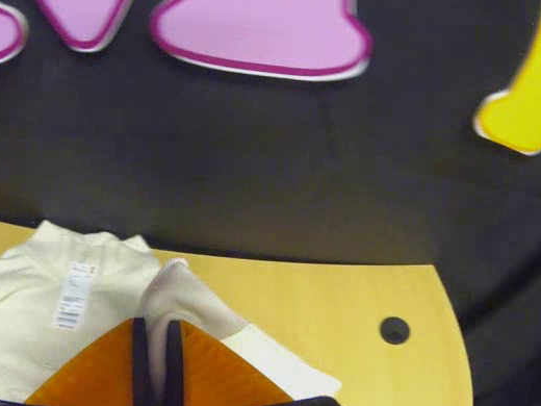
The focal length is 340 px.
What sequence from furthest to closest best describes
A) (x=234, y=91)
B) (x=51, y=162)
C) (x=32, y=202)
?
(x=32, y=202) → (x=51, y=162) → (x=234, y=91)

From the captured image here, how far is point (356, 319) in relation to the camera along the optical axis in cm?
46.5

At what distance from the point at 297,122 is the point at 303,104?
0.89 inches

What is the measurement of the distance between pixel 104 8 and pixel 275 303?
1.451 ft

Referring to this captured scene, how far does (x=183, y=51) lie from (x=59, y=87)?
11.6 cm

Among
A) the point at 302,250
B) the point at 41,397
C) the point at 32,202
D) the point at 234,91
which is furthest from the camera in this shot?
the point at 302,250

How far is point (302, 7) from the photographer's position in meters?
0.200

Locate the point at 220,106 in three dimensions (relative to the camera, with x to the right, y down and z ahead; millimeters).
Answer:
(-40, -92, 272)

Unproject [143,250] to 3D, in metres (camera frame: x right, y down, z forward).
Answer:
(-0.183, 0.082, 0.461)

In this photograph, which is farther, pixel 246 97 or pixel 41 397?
pixel 246 97

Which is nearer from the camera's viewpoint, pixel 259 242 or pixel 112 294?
pixel 112 294

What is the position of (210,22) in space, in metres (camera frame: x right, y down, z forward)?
(-0.031, -0.140, 0.198)

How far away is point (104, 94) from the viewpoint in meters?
0.240

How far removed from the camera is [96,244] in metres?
0.444

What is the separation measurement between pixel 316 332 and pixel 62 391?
409 millimetres

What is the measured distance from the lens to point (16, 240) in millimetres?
425

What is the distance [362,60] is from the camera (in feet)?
0.812

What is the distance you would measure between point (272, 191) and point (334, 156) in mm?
85

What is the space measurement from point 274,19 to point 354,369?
1.470ft

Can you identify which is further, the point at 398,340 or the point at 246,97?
the point at 398,340

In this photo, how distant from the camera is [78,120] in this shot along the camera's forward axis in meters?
0.261

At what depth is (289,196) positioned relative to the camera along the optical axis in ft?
1.293

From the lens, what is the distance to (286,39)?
8.63 inches
